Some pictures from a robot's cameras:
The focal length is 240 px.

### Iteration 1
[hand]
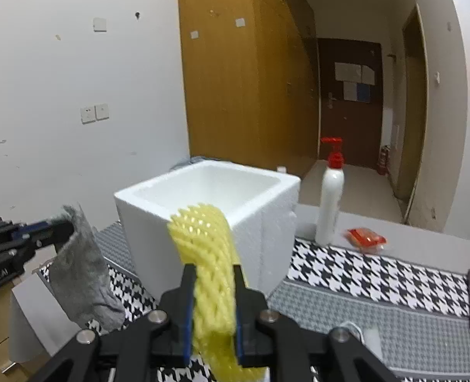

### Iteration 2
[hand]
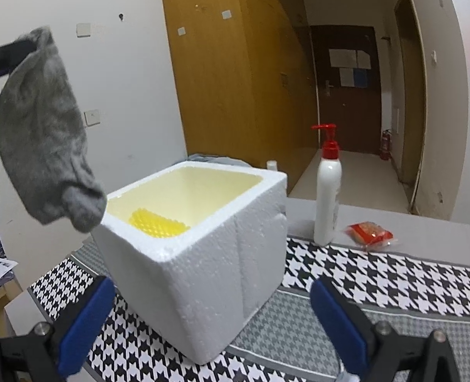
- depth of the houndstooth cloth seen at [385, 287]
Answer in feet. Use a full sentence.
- From the viewpoint of this photo, the houndstooth cloth seen at [385, 287] is 0.9 feet away.
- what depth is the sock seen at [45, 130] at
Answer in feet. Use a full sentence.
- The camera sees the sock seen at [45, 130] at a depth of 0.4 feet.
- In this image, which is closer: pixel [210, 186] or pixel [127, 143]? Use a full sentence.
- Between pixel [210, 186] and pixel [127, 143], the one more in the foreground is pixel [210, 186].
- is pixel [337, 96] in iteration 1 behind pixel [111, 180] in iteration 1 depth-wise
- Yes
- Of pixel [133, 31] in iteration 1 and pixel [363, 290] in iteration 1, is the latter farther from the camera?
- No
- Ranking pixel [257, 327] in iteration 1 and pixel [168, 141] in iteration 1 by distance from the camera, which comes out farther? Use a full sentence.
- Checking pixel [257, 327] in iteration 1 against pixel [168, 141] in iteration 1, the farther from the camera turns out to be pixel [168, 141] in iteration 1.
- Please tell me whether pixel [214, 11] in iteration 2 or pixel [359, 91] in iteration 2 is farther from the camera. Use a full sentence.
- Seen from the camera, of pixel [214, 11] in iteration 2 and pixel [359, 91] in iteration 2 the further one is pixel [359, 91] in iteration 2.
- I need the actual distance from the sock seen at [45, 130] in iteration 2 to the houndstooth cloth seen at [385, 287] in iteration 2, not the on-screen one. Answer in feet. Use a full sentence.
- Measured in 3D, the distance from the sock seen at [45, 130] in iteration 2 to the houndstooth cloth seen at [385, 287] in iteration 2 is 1.4 feet.
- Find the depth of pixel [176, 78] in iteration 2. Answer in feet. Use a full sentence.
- Pixel [176, 78] in iteration 2 lies at roughly 5.1 feet from the camera.
